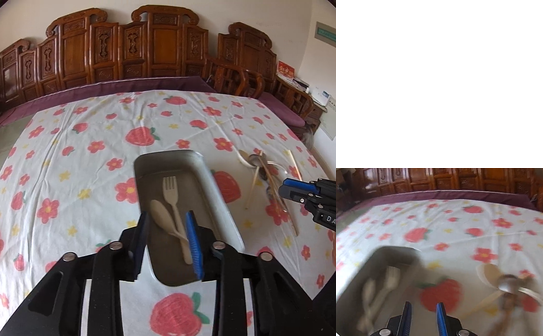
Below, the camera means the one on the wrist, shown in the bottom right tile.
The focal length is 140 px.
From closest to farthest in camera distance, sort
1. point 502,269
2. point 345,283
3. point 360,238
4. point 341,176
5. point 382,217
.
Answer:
point 502,269 < point 345,283 < point 360,238 < point 382,217 < point 341,176

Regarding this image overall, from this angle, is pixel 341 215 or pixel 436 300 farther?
pixel 341 215

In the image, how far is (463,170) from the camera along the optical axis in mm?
1056

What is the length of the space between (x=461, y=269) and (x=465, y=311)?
97mm

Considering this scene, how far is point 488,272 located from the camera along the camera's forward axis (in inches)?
9.56

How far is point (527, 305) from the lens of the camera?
20.0 cm

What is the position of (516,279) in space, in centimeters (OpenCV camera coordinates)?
(14.4, 4.6, 22.7)

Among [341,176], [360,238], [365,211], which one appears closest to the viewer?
[360,238]

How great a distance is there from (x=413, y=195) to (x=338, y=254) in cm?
93.2

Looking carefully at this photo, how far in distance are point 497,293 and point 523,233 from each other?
0.780 feet

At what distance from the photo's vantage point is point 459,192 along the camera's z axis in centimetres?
104.9

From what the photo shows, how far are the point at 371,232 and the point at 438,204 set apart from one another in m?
0.31

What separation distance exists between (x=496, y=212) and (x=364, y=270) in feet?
1.54

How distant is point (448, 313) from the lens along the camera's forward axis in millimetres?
215

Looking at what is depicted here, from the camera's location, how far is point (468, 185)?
110.7 cm

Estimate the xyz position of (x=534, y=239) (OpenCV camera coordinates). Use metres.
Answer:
(0.282, -0.048, 0.339)

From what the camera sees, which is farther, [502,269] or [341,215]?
[341,215]

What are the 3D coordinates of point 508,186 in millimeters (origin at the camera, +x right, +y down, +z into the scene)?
(587, -562, 970)

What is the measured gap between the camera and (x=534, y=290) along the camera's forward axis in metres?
0.22

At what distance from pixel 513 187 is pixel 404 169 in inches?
41.03

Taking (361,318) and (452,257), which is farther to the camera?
(452,257)

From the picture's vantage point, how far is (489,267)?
0.821ft

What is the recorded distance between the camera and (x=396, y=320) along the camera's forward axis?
84 millimetres
